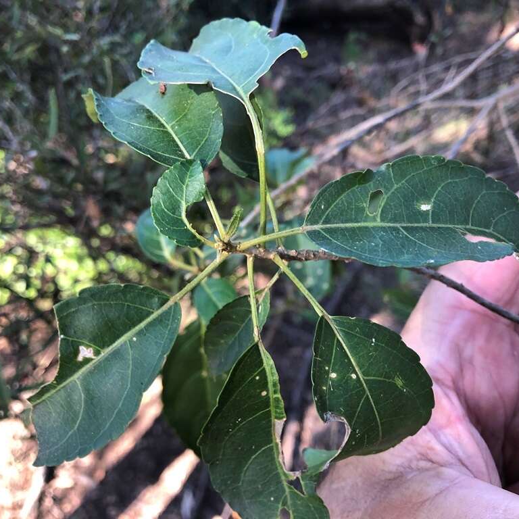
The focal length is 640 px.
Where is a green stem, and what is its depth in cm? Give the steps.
Position in the image: (260, 165)
Edges: (251, 103), (265, 232)
Span in the image = sqrt((265 - 251)**2 + (232 - 103)**2) = 130 px
True span ~ 4.2 cm
Depth = focal length * true span / span in the image = 640 * 4.2 / 130 = 20.7 cm
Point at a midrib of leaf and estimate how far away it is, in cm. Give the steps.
Position in the image: (136, 328)
Edges: (32, 405), (226, 257)
Span in the image = sqrt((226 - 32)**2 + (405 - 257)**2) = 244 px
True span ~ 7.7 cm
Depth = focal length * true span / span in the image = 640 * 7.7 / 244 = 20.2 cm
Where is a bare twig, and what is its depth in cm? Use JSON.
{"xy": [481, 301], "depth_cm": 22.5}
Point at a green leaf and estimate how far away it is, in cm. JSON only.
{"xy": [423, 217], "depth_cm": 19.6}
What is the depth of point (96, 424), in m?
0.195
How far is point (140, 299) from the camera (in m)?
0.208
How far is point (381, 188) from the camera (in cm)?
19.9
